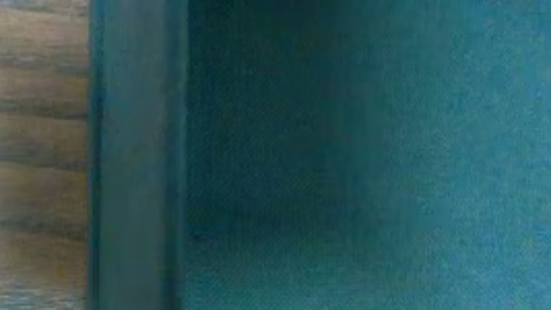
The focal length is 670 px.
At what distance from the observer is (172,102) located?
0.225 feet

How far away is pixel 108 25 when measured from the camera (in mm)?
129

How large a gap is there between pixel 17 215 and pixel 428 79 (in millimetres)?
98

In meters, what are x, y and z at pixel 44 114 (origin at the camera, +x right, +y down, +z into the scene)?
(-0.049, -0.008, 0.136)

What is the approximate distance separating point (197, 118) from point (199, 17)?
22 mm

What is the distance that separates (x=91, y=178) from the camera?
137 millimetres

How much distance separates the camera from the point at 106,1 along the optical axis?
13.4 centimetres

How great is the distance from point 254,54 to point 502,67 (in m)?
0.062

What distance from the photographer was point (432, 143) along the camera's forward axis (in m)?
0.162

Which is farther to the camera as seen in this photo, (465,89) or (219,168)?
(465,89)

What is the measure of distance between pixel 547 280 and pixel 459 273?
24 mm

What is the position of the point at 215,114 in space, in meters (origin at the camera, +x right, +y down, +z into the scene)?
(-0.013, -0.009, 0.146)

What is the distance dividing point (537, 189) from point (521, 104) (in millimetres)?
21

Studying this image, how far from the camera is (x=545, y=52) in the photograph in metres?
0.173

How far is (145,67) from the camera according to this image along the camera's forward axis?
0.267 feet

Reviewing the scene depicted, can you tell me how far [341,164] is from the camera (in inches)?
6.08

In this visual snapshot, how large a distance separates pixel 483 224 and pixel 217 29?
0.254 ft

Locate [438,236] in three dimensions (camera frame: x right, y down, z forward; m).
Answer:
(0.037, 0.019, 0.161)

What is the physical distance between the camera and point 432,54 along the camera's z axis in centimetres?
16.3
